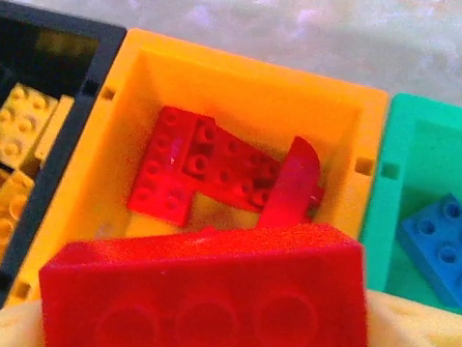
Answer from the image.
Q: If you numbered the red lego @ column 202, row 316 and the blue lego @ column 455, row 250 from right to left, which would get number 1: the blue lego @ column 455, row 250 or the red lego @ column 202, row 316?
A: The blue lego
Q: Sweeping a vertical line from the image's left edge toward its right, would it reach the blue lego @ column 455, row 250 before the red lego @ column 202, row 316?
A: No
